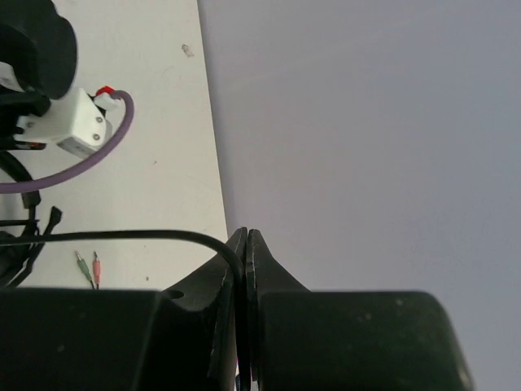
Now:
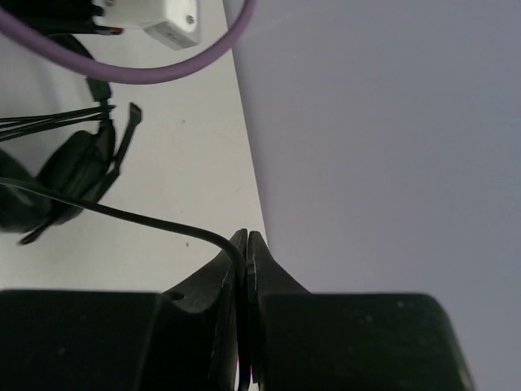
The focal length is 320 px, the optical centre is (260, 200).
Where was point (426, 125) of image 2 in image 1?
[376, 174]
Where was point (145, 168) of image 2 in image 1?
[111, 201]
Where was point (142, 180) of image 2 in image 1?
[106, 213]
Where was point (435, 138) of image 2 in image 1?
[385, 186]
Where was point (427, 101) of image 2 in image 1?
[377, 153]
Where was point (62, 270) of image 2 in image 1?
hidden
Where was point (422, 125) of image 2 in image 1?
[373, 174]
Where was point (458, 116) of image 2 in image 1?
[404, 167]
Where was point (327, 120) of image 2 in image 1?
[291, 167]
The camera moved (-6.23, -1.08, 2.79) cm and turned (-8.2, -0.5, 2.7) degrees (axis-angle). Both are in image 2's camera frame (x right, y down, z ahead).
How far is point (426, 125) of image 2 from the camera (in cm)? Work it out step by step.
Match in image 1: (376, 174)
Lens distortion: small
Corrected for the turn = (376, 174) rotated by (8.2, 0.5, -2.7) degrees = (379, 121)
Parallax in x = 379 - 426 = -47 px
Pixels from centre = 379 - 260 = 119 px
Depth = (focal length * move right - pixels from centre * move ahead) / parallax = (320 * (-6.23) - 119 * 2.79) / (-47) = (-1993.6 - 332.01) / (-47) = -2325.61 / (-47) = 49.5 cm
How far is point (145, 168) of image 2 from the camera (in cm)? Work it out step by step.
Match in image 1: (111, 201)
Lens distortion: small
Corrected for the turn = (111, 201) rotated by (8.2, 0.5, -2.7) degrees = (112, 162)
Parallax in x = 112 - 145 = -33 px
Pixels from centre = 112 - 260 = -148 px
Depth = (focal length * move right - pixels from centre * move ahead) / parallax = (320 * (-6.23) - (-148) * 2.79) / (-33) = (-1993.6 - (-412.92)) / (-33) = -1580.68 / (-33) = 47.9 cm
